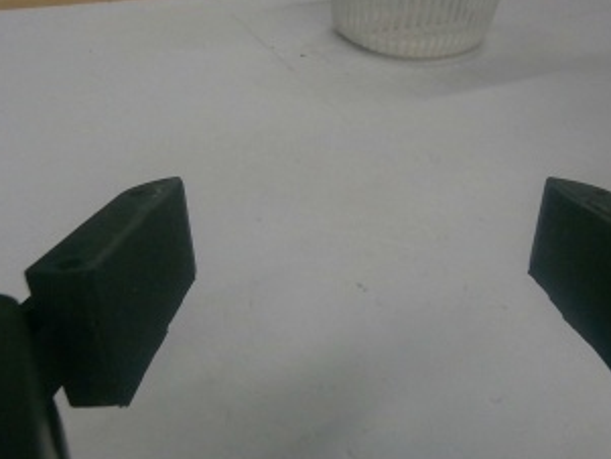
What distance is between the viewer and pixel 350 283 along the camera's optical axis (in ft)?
0.565

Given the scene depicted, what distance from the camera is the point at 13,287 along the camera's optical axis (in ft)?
0.539

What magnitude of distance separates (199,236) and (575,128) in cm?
23.6

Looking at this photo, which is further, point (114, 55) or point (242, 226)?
point (114, 55)

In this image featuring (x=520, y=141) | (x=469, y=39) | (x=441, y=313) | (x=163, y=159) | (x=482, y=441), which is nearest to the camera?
(x=482, y=441)

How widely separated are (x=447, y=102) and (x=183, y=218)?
224 mm

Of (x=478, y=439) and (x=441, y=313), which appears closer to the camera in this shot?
(x=478, y=439)

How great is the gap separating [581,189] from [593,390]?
0.095m

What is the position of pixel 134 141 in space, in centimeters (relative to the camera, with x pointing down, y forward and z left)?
(-4.4, 22.9, 8.5)

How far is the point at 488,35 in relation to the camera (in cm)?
35.8

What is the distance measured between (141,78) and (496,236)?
22.3 cm

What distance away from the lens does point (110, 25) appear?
0.322m

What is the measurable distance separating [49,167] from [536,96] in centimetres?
29.4

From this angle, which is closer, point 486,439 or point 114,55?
point 486,439

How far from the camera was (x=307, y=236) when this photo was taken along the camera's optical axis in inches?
7.44

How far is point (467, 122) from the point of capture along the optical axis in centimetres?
25.9

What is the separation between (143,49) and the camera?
29.9 centimetres

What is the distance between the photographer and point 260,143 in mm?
234

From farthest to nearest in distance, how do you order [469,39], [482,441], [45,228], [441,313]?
1. [469,39]
2. [45,228]
3. [441,313]
4. [482,441]

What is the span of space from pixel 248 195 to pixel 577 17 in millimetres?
406

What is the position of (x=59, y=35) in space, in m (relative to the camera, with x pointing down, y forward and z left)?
(-0.129, 0.306, 0.162)

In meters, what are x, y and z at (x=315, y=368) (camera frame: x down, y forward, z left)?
(0.046, 0.147, -0.004)

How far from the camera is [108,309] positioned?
0.073m
